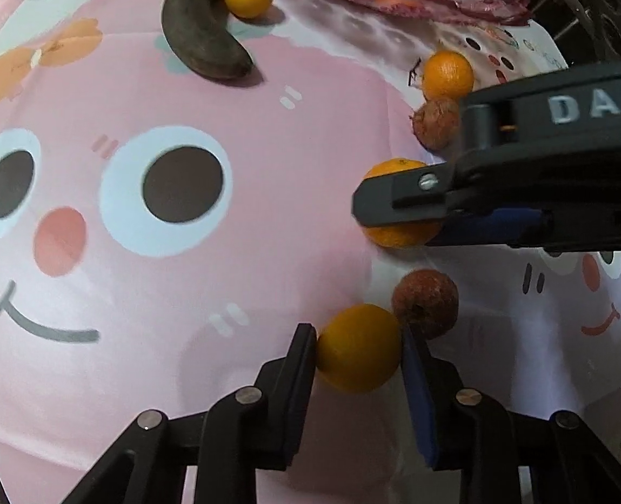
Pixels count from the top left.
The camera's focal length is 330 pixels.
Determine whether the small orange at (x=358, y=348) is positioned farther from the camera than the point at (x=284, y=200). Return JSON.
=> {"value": false}
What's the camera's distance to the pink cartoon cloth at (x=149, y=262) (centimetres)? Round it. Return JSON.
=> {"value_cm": 14}
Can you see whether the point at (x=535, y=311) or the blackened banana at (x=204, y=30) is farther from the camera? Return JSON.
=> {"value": "point at (x=535, y=311)"}
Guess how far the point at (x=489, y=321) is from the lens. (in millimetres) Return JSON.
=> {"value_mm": 169}
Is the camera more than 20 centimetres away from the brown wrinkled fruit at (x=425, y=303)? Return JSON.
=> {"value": false}
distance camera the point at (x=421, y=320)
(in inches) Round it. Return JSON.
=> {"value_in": 5}
